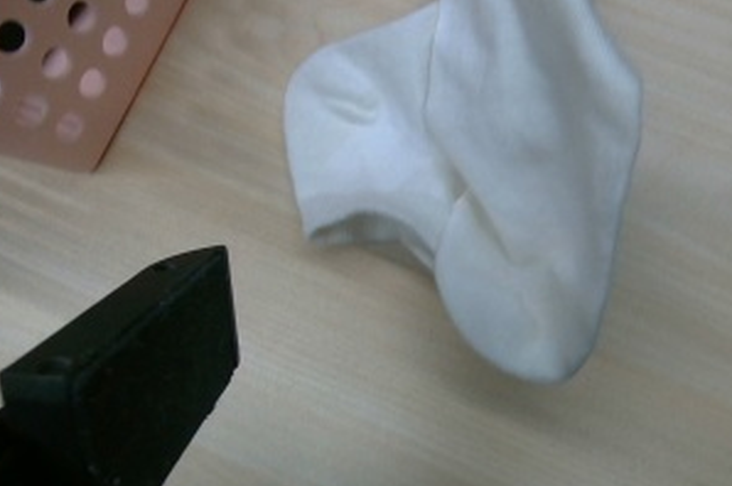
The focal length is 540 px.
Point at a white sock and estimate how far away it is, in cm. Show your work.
Pixel: (502, 170)
Endpoints: (286, 103), (630, 173)
Apparent span = sqrt((630 - 286)^2 + (173 - 103)^2) = 351 px
Real span: about 11.8 cm
Depth = focal length * real span / apparent span = 540 * 11.8 / 351 = 18.2 cm
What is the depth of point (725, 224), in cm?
17.4
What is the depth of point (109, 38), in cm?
16.3
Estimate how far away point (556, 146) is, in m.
0.179
